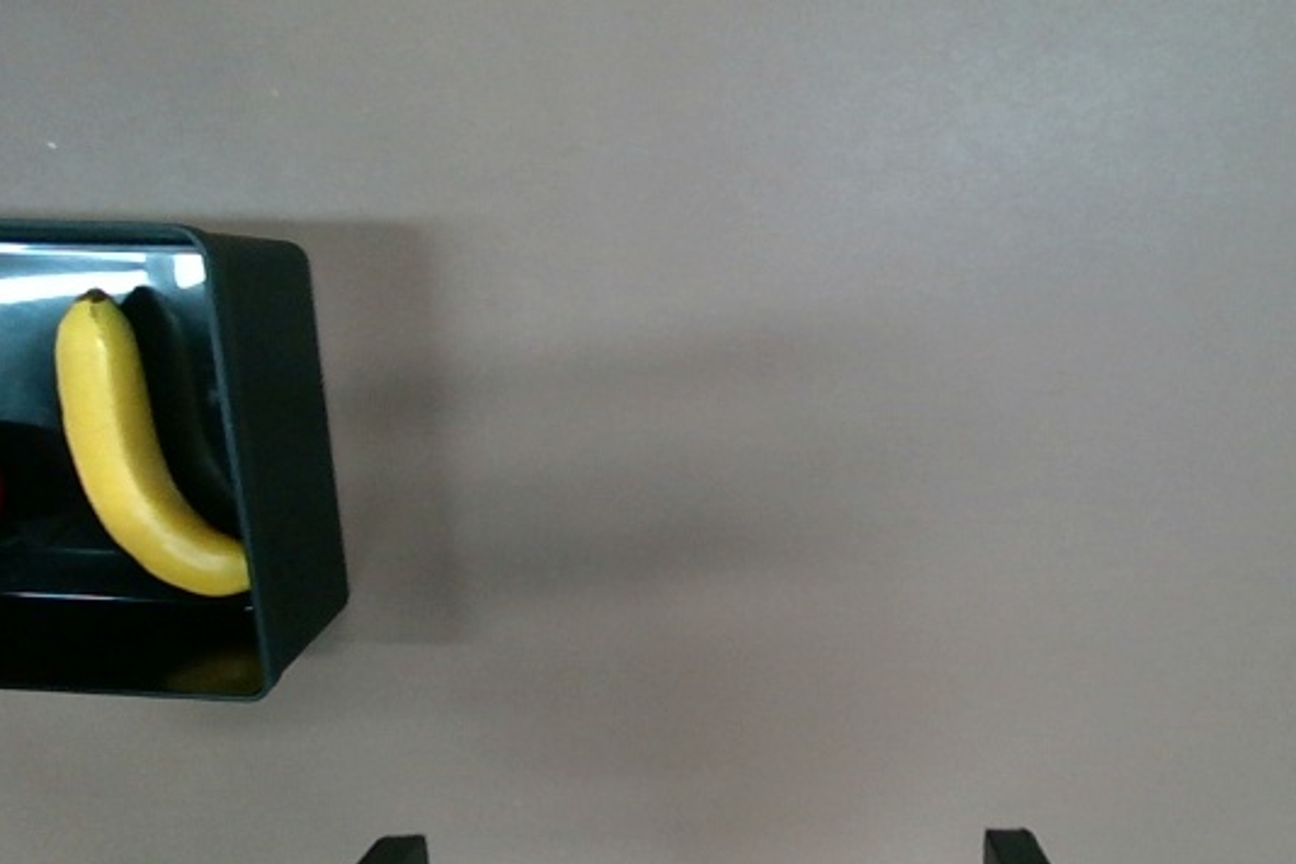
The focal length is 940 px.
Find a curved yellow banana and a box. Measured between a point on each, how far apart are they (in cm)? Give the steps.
Curved yellow banana: at (146, 515), depth ≈ 53.1 cm
Box: at (81, 620), depth ≈ 57.3 cm
Difference in the image plane ≈ 9.5 cm
Depth difference = 57.3 - 53.1 = 4.2 cm
Distance = sqrt(difference in the image plane^2 + depth difference^2) = sqrt(9.5^2 + 4.2^2) = 10.4 cm
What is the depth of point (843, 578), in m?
0.552
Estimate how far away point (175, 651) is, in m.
0.535
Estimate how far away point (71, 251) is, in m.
0.532
